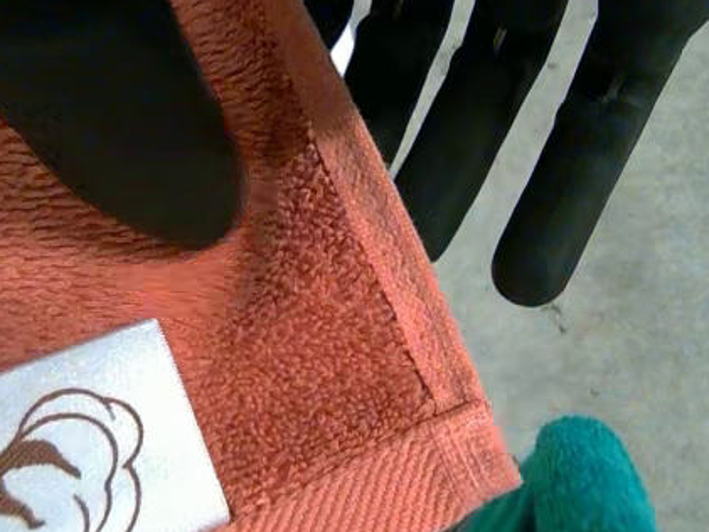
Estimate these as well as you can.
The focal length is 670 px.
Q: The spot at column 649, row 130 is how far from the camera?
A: Estimated at 475 millimeters.
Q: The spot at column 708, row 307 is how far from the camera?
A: Estimated at 477 millimeters.
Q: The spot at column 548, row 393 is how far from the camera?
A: Estimated at 521 millimeters.
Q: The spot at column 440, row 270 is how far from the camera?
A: Estimated at 537 millimeters.
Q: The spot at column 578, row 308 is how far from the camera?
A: Estimated at 506 millimeters.
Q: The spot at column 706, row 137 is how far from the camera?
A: Estimated at 464 millimeters.
